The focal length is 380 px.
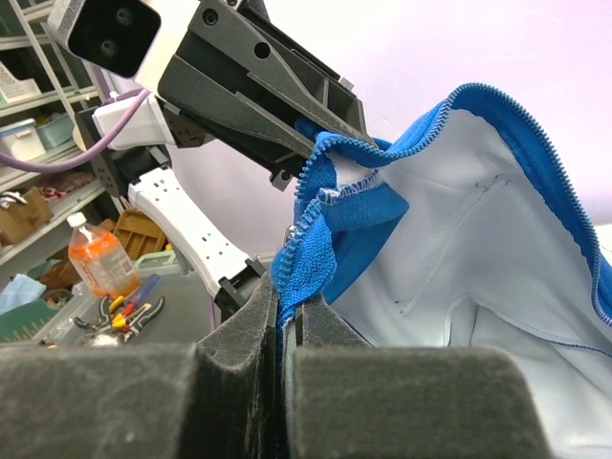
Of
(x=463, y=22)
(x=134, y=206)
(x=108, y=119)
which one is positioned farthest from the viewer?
(x=463, y=22)

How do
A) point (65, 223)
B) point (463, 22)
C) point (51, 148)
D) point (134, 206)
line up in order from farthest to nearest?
point (65, 223) > point (51, 148) > point (463, 22) > point (134, 206)

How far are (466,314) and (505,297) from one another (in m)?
0.051

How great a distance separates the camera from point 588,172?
651 millimetres

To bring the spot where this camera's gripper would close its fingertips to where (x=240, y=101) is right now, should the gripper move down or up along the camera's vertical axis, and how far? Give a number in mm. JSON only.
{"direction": "up", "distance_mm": 83}

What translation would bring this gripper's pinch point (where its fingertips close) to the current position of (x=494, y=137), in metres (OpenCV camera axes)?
(0.092, -0.063, 0.022)

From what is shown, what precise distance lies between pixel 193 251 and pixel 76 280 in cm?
213.7

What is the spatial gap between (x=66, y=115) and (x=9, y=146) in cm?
45.9

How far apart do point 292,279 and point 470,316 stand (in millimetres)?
300

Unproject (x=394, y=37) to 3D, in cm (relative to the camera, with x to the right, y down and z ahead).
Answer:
(13.6, -30.9, 59.2)

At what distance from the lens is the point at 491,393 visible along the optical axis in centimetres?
3.1

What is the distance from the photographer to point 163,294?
80.3cm

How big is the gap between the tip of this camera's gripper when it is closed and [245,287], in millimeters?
368

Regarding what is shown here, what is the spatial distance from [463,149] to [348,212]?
73 mm

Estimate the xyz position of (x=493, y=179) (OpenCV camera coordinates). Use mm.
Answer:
(96, -27, 193)

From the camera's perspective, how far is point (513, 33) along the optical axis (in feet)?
1.857

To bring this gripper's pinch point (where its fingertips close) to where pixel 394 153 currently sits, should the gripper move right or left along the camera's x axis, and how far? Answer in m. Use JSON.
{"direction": "right", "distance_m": 0.038}

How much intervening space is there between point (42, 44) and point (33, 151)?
2.151 ft

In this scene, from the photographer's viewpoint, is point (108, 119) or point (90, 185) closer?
point (108, 119)

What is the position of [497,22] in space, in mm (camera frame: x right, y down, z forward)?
(286, -318, 561)

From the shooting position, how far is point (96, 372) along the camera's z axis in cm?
3.2

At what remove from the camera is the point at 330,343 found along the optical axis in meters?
0.079

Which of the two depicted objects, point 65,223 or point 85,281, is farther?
point 65,223

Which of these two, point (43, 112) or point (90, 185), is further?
point (90, 185)

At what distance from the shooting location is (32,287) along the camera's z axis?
196.8cm

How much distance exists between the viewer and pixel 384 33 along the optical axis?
59.1 centimetres

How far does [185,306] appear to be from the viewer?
29.20 inches
